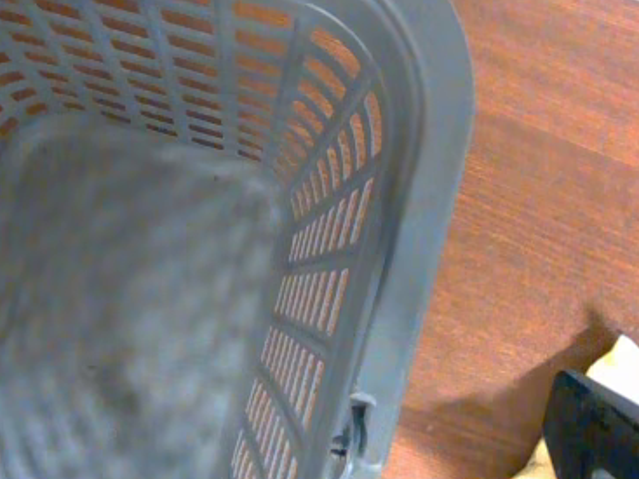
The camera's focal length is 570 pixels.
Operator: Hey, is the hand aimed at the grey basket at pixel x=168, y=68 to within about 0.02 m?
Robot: Nope
